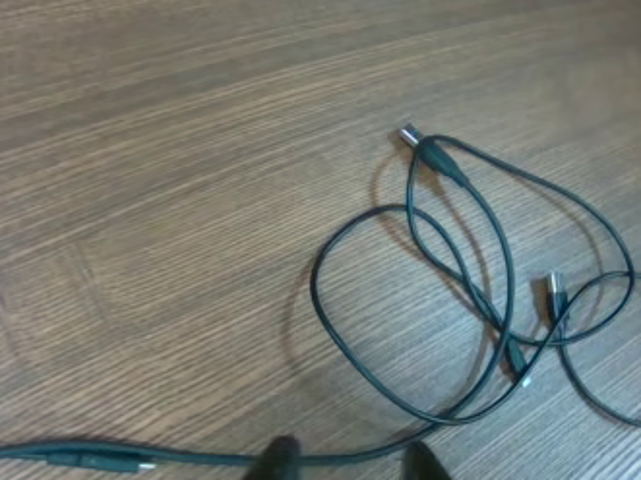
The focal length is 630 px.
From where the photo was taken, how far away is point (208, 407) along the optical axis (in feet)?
0.92

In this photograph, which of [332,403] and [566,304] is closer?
[332,403]

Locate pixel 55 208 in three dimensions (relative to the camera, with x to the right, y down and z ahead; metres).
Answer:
(-0.116, -0.014, 0.283)

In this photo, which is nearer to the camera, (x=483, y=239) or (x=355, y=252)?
(x=355, y=252)

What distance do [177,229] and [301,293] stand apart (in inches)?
2.65

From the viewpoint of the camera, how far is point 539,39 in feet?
1.46

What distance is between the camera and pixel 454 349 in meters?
0.34

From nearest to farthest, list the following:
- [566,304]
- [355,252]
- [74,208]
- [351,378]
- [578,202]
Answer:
[74,208], [351,378], [355,252], [566,304], [578,202]

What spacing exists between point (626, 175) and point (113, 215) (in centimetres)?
34.7

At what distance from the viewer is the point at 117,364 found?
0.894 feet

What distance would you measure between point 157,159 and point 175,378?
0.342ft

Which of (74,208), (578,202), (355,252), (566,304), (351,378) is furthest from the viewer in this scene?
(578,202)

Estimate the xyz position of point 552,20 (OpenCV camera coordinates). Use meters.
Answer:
(0.173, -0.163, 0.456)

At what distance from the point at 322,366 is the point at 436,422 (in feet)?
0.22

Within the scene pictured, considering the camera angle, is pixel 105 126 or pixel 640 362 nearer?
pixel 105 126

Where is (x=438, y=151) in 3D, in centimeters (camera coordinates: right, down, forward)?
(6.9, -5.1, 36.5)

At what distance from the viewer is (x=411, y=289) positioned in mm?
339

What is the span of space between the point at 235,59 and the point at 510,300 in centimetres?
20.3

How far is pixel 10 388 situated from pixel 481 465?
0.23 meters

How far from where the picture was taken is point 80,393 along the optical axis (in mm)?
264

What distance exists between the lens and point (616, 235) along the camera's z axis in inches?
16.12

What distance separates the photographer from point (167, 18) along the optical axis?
0.33m

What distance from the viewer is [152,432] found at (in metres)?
0.27
